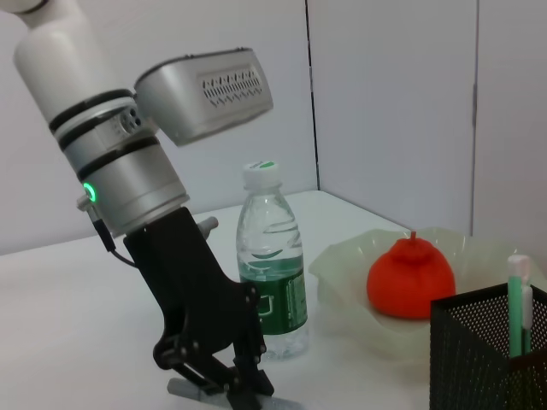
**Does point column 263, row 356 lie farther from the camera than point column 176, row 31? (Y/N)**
N

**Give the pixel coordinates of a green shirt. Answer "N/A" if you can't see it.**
N/A

